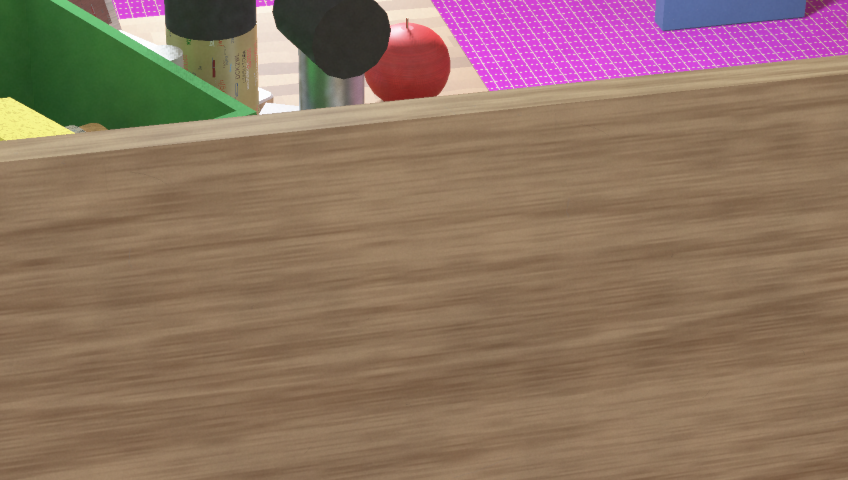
**Question:** Is the surface at 229,165 further away from the camera than the surface at 229,91? Reply YES or NO.
**Answer:** NO.

**Question:** i need the depth for the surface at 513,417
**Answer:** 1047 mm.

**Question:** distance camera the surface at 101,123
**Answer:** 1602 mm.

**Question:** Has the surface at 151,7 got more than 7100 mm of space between it and the camera? Reply YES or NO.
**Answer:** NO.

**Question:** depth of the surface at 508,403
**Answer:** 1042 mm.

**Question:** Need depth of the surface at 59,430 from the camera.
**Answer:** 983 mm.

**Question:** Find the real distance, not the image one, between the surface at 513,417 and the surface at 101,123.
**Answer:** 651 mm.

